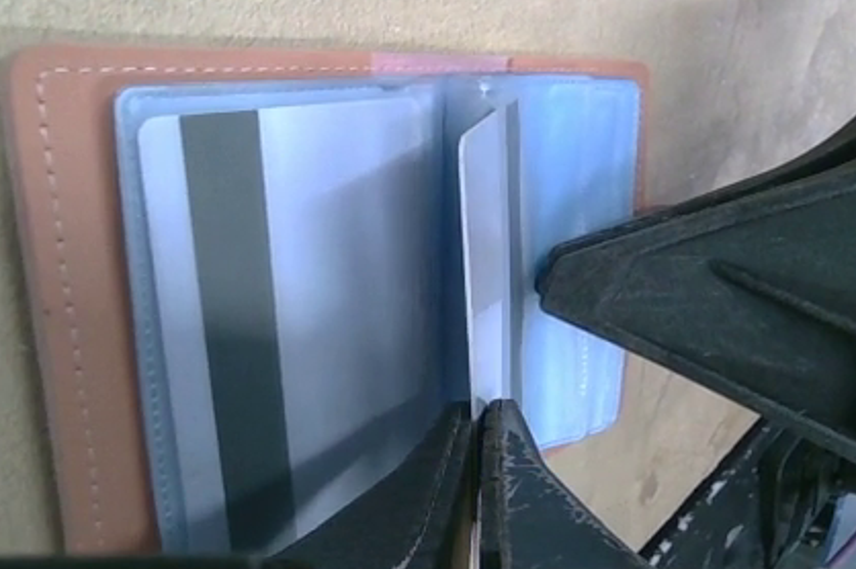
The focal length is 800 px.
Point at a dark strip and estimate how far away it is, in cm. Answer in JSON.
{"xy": [220, 142], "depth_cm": 11.6}
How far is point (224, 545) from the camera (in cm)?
12.9
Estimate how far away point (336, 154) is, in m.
0.136
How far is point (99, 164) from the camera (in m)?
0.108
